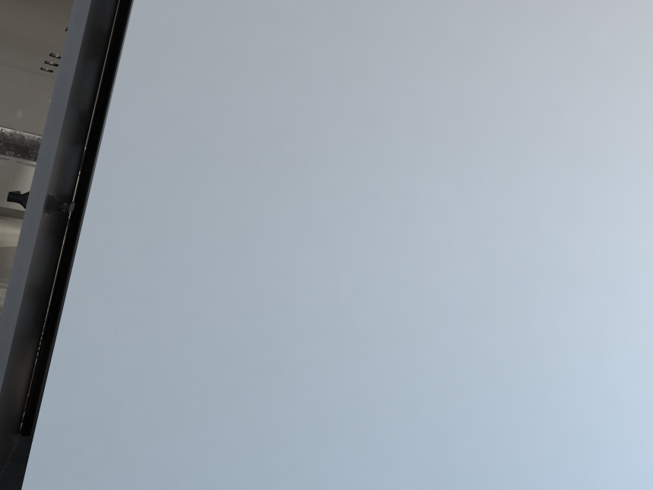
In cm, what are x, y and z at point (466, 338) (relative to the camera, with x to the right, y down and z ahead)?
(35, 24, 167)

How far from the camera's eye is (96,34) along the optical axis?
7.38 feet

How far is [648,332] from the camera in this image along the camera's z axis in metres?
1.84

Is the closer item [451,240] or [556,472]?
[451,240]

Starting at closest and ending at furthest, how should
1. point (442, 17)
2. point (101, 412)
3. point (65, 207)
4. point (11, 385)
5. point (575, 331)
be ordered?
point (101, 412) → point (442, 17) → point (575, 331) → point (65, 207) → point (11, 385)

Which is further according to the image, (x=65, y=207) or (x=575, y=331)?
(x=65, y=207)

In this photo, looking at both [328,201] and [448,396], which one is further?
[448,396]

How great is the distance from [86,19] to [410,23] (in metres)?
0.93

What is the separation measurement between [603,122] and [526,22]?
1.15 ft

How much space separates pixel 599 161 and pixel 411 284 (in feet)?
2.08

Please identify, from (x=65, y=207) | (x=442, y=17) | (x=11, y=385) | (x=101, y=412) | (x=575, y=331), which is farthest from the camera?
(x=11, y=385)

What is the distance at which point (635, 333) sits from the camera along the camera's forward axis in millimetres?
1820

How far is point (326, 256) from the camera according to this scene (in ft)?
5.08

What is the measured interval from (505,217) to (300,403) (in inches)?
26.7

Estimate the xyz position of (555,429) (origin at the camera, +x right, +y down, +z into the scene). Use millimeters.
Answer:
(620, 503, 1771)

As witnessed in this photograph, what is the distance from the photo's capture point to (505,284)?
1.69 metres

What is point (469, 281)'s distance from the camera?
166cm

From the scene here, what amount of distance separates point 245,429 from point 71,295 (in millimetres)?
462

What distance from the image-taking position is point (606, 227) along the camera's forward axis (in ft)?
5.77

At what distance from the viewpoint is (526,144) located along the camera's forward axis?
167cm

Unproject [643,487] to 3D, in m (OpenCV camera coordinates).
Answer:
(0.92, 0.71, 1.88)

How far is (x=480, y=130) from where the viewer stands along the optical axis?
1.62m

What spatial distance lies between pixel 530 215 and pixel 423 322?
1.30 ft
